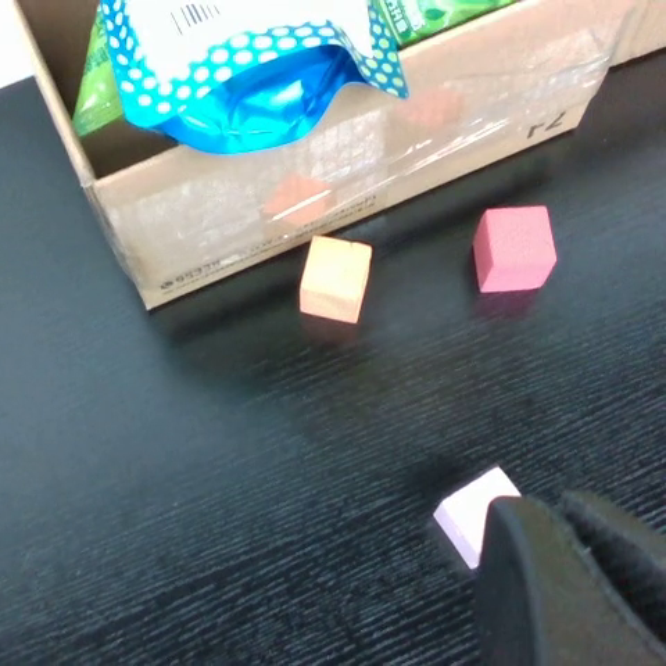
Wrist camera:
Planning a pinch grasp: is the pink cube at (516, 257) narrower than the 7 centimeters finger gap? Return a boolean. true
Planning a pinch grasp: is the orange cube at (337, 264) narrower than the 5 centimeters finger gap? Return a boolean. true
